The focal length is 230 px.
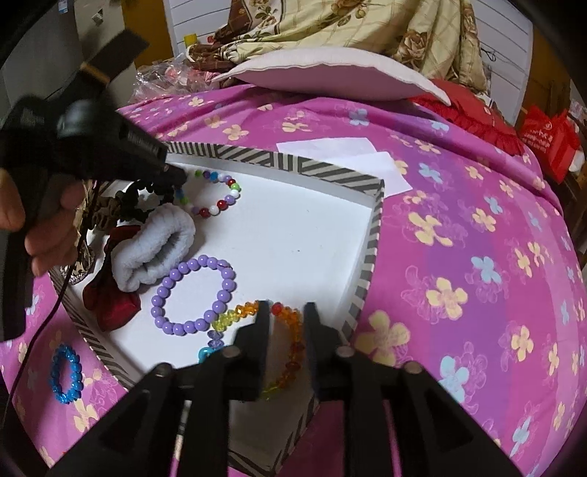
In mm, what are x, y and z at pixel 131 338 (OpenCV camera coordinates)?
(-124, 71, 143)

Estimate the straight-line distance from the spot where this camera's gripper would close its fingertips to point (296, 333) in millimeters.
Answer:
22

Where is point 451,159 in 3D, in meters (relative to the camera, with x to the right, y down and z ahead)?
(0.273, -0.149, 0.266)

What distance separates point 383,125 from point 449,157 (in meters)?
0.124

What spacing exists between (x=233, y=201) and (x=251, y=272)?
0.082m

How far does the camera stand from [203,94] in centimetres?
49.7

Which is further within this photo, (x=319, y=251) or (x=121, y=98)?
(x=121, y=98)

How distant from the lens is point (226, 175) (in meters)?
0.237

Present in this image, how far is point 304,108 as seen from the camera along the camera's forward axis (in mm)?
333

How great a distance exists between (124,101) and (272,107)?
1.558m

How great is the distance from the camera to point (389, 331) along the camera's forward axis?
0.141 metres

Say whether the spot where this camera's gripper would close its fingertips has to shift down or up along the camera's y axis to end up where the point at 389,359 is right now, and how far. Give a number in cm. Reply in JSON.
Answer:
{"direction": "down", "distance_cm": 3.8}

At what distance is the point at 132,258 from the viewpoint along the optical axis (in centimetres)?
14.4

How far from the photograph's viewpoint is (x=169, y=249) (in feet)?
0.542

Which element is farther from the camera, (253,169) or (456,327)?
(253,169)

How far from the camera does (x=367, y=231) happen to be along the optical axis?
18.6cm

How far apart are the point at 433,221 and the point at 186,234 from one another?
236mm

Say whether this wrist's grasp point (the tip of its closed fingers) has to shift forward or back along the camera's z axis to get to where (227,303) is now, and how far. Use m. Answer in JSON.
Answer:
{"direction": "forward", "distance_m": 0.030}

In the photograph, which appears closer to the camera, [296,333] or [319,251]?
[296,333]

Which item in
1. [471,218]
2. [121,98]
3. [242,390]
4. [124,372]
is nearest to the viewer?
[242,390]

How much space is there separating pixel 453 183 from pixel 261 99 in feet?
1.253

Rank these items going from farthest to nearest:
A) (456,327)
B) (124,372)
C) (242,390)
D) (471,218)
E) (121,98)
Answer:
(121,98) > (471,218) > (456,327) > (124,372) > (242,390)

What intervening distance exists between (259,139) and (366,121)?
0.185m

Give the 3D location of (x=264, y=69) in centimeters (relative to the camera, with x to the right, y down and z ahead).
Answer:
(-3.2, -31.2, 29.1)

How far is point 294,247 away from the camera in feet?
0.600

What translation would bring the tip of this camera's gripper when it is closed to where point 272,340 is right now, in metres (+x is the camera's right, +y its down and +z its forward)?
(-0.008, 0.024, 0.013)

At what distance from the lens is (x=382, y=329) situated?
0.467ft
